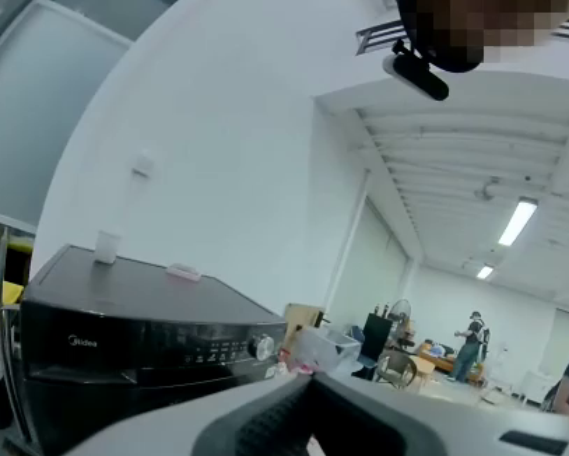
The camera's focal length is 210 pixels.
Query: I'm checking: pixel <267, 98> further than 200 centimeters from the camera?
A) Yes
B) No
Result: B
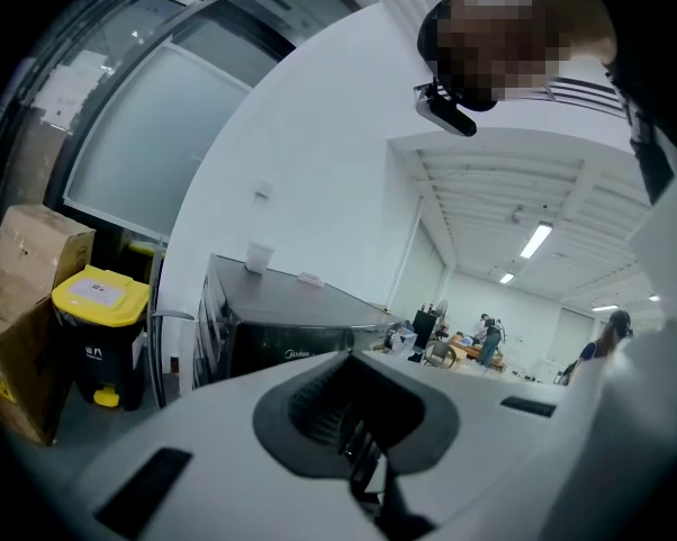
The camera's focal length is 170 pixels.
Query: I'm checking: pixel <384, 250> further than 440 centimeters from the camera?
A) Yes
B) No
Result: B
